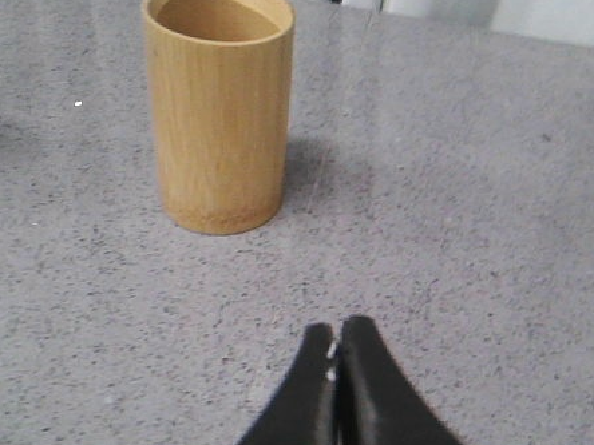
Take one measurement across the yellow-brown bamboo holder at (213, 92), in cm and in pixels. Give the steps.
Real span ≈ 7.3 cm
Opposite edges: (153, 106), (288, 106)
Span in the image = 288 - 153 = 135 px
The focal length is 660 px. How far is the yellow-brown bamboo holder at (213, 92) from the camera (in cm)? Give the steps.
Distance from the camera = focal length × real span / span in the image = 660 × 7.3 / 135 = 35.7 cm
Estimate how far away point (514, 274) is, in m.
0.41
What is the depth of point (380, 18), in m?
0.67
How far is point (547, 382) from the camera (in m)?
0.35
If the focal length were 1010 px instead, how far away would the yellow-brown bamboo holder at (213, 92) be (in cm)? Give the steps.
Distance from the camera = focal length × real span / span in the image = 1010 × 7.3 / 135 = 54.6 cm
